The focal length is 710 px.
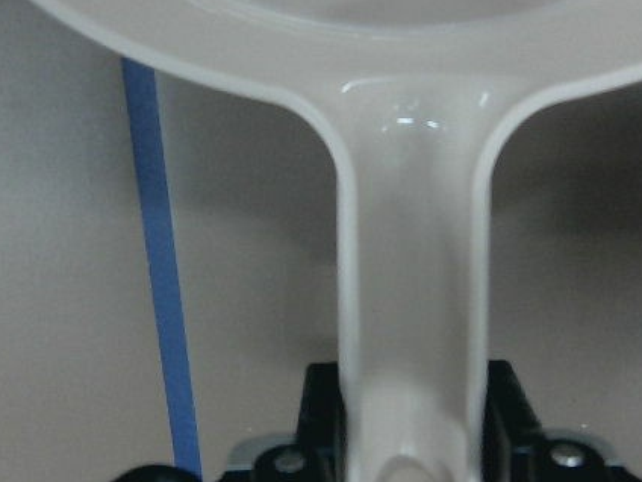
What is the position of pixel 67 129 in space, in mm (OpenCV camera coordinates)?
(-80, -35, 227)

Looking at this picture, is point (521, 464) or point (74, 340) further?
point (74, 340)

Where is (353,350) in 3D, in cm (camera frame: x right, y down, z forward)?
(0.7, 2.3, 14.8)

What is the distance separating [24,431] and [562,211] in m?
0.206

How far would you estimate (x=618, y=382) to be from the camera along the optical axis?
231 mm

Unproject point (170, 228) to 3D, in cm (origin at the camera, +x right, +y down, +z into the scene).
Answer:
(-4.9, -0.4, 23.3)

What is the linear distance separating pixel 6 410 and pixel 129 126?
0.118 meters

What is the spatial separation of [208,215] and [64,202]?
0.156 feet

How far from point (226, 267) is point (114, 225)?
39mm

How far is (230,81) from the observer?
142mm

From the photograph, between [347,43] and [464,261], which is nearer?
[464,261]

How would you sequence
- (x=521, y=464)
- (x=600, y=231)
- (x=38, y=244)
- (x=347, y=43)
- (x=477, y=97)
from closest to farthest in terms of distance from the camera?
1. (x=521, y=464)
2. (x=477, y=97)
3. (x=347, y=43)
4. (x=600, y=231)
5. (x=38, y=244)

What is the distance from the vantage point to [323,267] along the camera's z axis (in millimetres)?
231

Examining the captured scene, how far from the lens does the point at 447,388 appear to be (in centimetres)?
15.2

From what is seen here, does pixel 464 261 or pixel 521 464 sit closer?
pixel 521 464

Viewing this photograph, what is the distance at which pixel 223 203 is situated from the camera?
228mm

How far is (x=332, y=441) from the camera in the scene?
11.9 cm

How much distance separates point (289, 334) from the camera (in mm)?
241

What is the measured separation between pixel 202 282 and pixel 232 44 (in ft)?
0.313

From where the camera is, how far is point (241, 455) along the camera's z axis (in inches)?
4.52

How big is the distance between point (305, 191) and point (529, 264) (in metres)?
0.075

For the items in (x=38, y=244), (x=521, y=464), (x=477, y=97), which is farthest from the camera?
(x=38, y=244)

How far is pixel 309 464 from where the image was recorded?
11.0 cm
